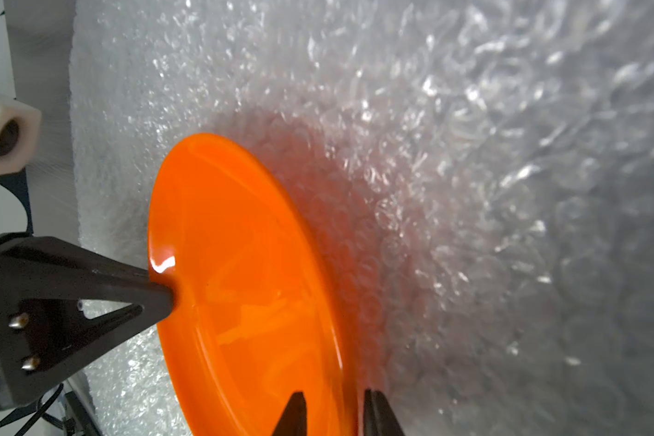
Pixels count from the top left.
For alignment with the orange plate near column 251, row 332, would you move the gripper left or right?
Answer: Left.
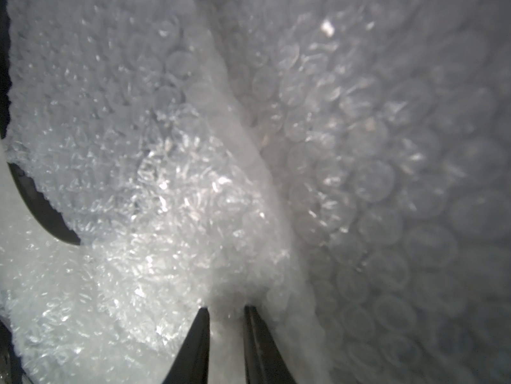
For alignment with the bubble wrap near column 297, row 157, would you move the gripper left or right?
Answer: Right.
